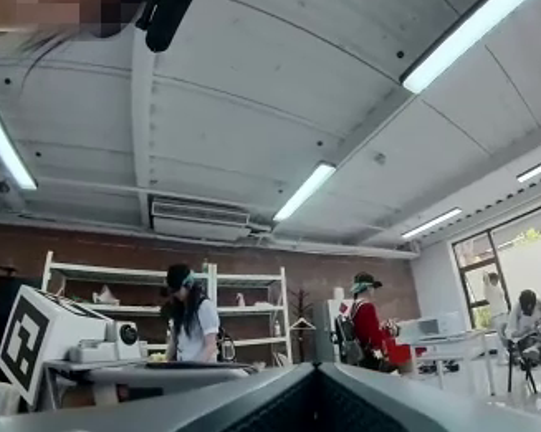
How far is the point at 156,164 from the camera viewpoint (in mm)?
2790

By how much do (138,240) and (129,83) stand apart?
98.08 inches

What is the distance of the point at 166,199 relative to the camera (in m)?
3.251

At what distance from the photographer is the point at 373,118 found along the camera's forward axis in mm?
2095

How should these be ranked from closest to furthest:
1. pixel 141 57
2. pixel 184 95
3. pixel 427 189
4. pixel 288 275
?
pixel 141 57 < pixel 184 95 < pixel 427 189 < pixel 288 275

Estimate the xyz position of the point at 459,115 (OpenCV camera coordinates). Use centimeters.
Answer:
(184.5, -108.7, 203.1)

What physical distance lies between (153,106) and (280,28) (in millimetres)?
1231

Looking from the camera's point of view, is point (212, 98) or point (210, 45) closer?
point (210, 45)

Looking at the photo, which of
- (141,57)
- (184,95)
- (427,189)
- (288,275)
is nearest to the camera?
(141,57)

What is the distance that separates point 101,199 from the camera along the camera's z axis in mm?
3292

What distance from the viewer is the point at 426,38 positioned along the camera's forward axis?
1.437 m

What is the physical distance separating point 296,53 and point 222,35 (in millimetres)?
532

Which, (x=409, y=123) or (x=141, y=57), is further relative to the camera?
(x=409, y=123)

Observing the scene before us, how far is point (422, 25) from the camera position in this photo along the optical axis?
1.356 meters

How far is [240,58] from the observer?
1.736 m

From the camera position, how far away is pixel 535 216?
3138 mm

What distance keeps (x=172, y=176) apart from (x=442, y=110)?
302.4 cm

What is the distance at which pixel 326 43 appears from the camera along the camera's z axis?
1602 millimetres

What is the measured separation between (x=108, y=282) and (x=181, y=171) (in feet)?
6.094

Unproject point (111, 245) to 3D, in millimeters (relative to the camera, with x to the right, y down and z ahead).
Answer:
(-2383, 394, 3553)

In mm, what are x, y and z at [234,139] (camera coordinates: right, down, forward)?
(-371, -756, 2512)

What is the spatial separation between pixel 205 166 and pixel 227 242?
158.0 cm

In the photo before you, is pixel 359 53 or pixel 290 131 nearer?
pixel 359 53
